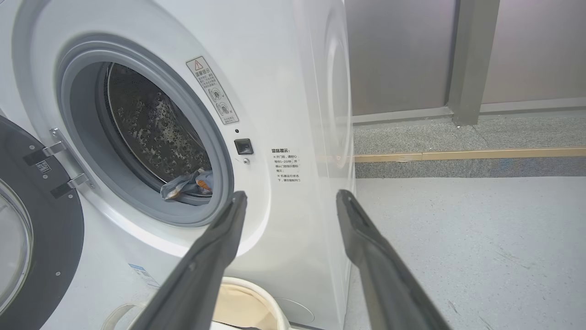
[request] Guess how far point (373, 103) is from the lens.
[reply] The z-distance from the camera to point (373, 103) is 1.098 metres.
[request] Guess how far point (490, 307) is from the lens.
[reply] The z-distance from the camera to point (490, 307) is 0.483 metres.
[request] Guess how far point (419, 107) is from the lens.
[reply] The z-distance from the camera to point (419, 107) is 1.055 metres.
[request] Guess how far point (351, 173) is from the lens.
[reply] The z-distance from the camera to point (351, 173) is 0.624 metres.
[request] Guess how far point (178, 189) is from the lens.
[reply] The z-distance from the camera to point (178, 189) is 0.500 metres.
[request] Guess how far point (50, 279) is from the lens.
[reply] The z-distance from the camera to point (50, 279) is 0.400 metres.
